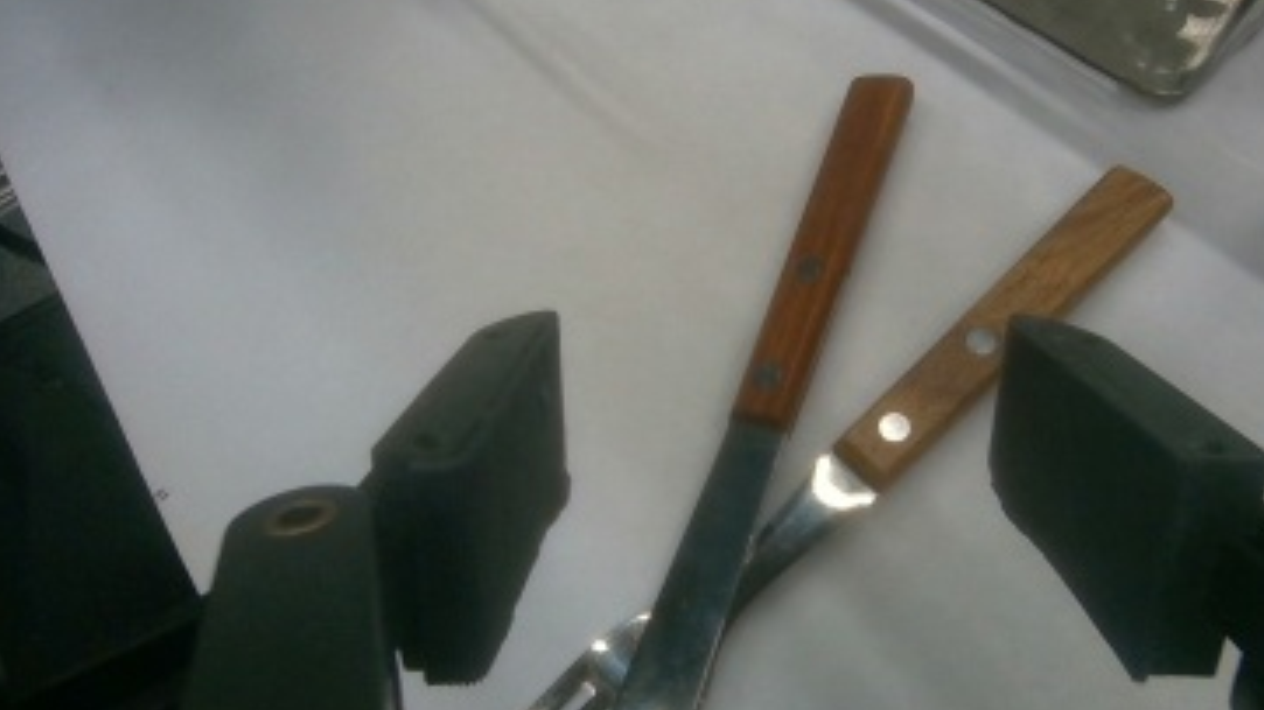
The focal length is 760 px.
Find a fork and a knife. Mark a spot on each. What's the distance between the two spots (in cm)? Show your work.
Fork: at (1090, 239), depth ≈ 16.6 cm
Knife: at (656, 697), depth ≈ 13.5 cm
Gap in the image plane ≈ 12.6 cm
Depth gap = 16.6 − 13.5 = 3.1 cm
Straight-line distance = √(gap in the image plane² + depth gap²) = √(12.6² + 3.1²) = 13.0 cm
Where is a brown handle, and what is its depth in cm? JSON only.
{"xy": [1122, 208], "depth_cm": 16.9}
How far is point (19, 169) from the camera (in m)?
0.218
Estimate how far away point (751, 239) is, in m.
0.187
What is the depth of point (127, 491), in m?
0.195
